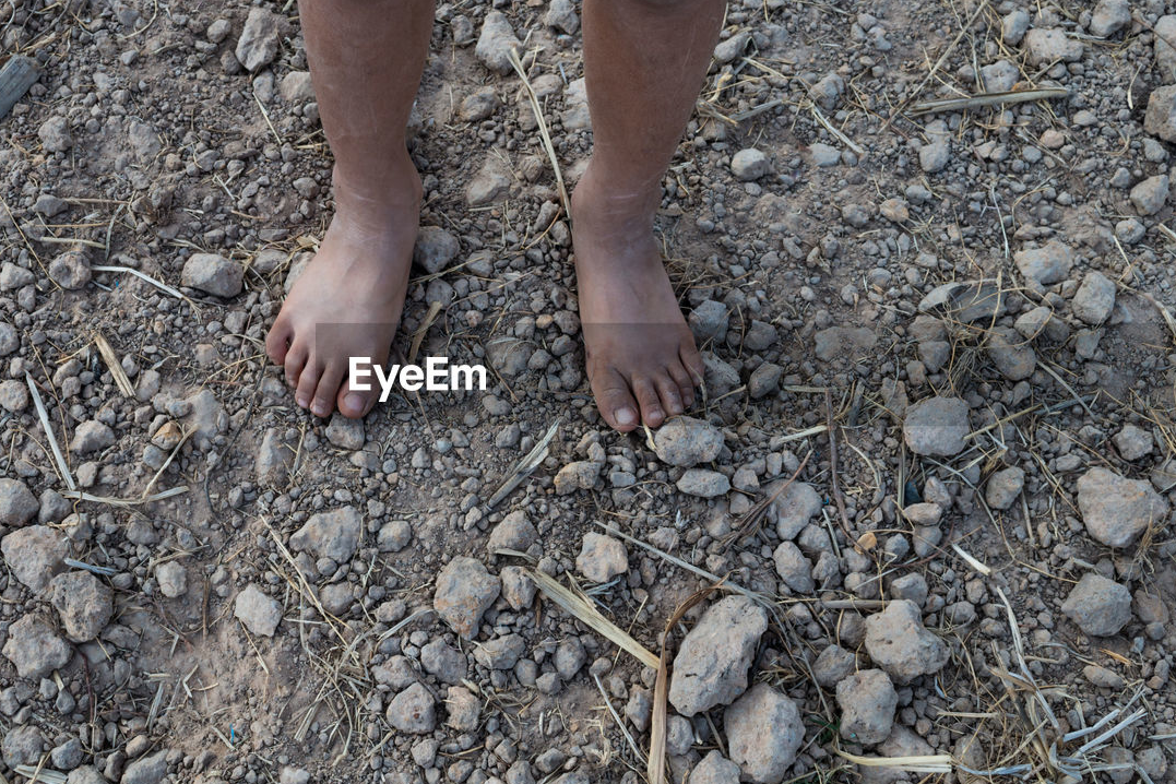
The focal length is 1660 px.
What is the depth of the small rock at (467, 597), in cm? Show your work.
Edge pixels: (482, 563), (448, 624)
Actual size ~ 4.0 cm
Apparent size = sqrt((482 - 448)**2 + (624 - 563)**2) = 70 px
Distance from the camera = focal length * actual size / apparent size = 1660 * 4.0 / 70 = 94.9 cm
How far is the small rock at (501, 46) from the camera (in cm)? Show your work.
Edge pixels: (486, 16), (522, 57)
Actual size ~ 3.7 cm
Apparent size = sqrt((522 - 486)**2 + (57 - 16)**2) = 55 px
Distance from the camera = focal length * actual size / apparent size = 1660 * 3.7 / 55 = 111.7 cm
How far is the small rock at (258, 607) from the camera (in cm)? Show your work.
Edge pixels: (236, 595), (277, 626)
Actual size ~ 2.9 cm
Apparent size = sqrt((277 - 236)**2 + (626 - 595)**2) = 51 px
Distance from the camera = focal length * actual size / apparent size = 1660 * 2.9 / 51 = 94.4 cm
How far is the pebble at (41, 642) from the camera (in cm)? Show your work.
Edge pixels: (12, 623), (49, 674)
Actual size ~ 3.5 cm
Apparent size = sqrt((49 - 12)**2 + (674 - 623)**2) = 63 px
Distance from the camera = focal length * actual size / apparent size = 1660 * 3.5 / 63 = 92.2 cm
